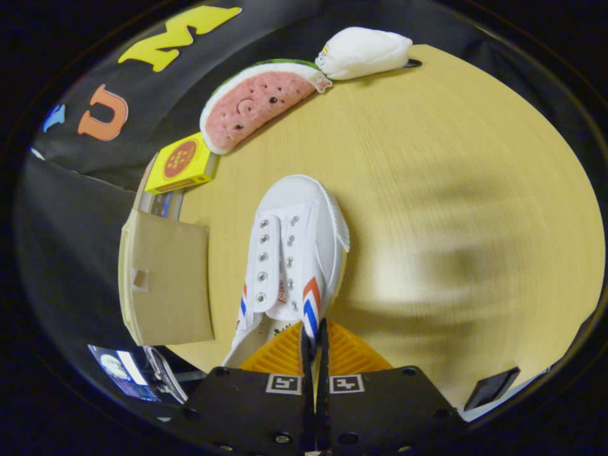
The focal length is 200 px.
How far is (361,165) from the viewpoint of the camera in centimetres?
22.4

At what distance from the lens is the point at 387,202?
0.193m

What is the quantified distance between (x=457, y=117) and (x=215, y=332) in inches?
20.86

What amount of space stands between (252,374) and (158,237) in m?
0.318

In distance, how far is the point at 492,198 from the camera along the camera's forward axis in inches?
5.04

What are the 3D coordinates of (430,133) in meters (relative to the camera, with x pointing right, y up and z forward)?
(0.146, 0.131, 0.182)

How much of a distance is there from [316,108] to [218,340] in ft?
1.623

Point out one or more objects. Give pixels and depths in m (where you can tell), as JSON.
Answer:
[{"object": "white sneaker", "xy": [296, 253]}, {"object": "plush watermelon slice", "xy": [254, 101], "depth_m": 0.282}, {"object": "white plush toy", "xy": [362, 52]}, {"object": "wooden table", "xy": [448, 189], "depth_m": 0.159}]

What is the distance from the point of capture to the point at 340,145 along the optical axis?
252 mm

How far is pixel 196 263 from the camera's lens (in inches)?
13.18

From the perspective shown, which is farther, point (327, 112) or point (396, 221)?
point (327, 112)

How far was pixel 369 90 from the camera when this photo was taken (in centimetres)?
24.7

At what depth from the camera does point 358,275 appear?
0.610ft

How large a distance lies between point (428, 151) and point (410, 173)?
0.041m

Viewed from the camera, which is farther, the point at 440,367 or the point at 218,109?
the point at 218,109

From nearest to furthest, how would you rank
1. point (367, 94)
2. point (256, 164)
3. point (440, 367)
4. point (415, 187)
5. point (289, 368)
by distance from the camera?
point (289, 368), point (440, 367), point (415, 187), point (367, 94), point (256, 164)

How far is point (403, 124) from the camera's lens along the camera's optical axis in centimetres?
20.5

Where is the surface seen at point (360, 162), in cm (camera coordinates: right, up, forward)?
(6.6, 9.1, 22.7)
